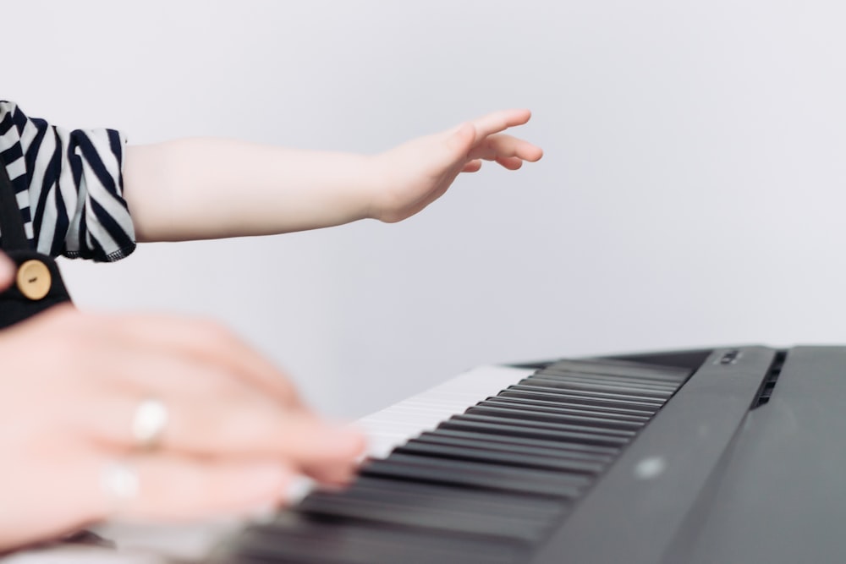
Question: Measure how far the piano key seen at 430,517 and the silver ring seen at 149,424 are from each other. Use cm. Digits only.
Answer: 12.3

Question: What's the 3D distance the surface at 33,479 to the surface at 180,436? Use cm. Digits only.
Answer: 5.0

Question: Range to the surface at 266,456? Use cm. Digits only.
Answer: 46.0

Question: Distance of the piano key seen at 430,517 from the lens? Use cm. Digits only.
Answer: 52.9

Question: Has the silver ring seen at 149,424 got more than 62 centimeters of space between it and the camera?
Answer: nope

Question: So is the surface at 33,479 further from the camera than 23 centimeters, would you say?
Answer: yep

